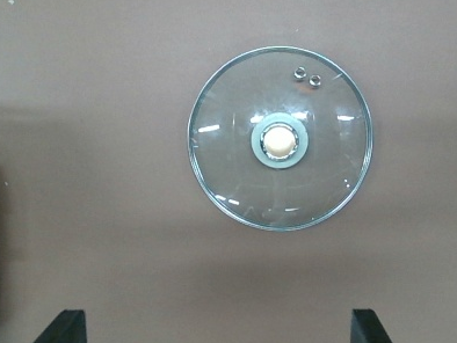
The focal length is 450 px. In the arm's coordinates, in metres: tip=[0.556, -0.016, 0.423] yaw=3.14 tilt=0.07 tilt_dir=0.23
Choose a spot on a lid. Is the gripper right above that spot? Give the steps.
Lid: pixel (280, 126)
Where the gripper would land: (262, 163)
Gap right in the picture ≈ 0.024 m
Gap up in the picture ≈ 0.049 m
Picture right, in the arm's axes = (cos(yaw), sin(yaw)) = (cos(3.14), sin(3.14)) = (-1.000, 0.002)
Picture up, in the arm's axes = (-sin(yaw), cos(yaw)) = (-0.002, -1.000)
Move = gap right × picture right + gap up × picture up = 0.024 × (-1.000, 0.002) + 0.049 × (-0.002, -1.000) = (-0.024, -0.049) m
New position = tip + move = (0.556, -0.016) + (-0.024, -0.049) = (0.532, -0.065) m
Distance to move = √((-0.024)² + (-0.049)²) = 0.055 m
Lined up (within 0.02 m)? 0.055 ≥ 0.02, so no
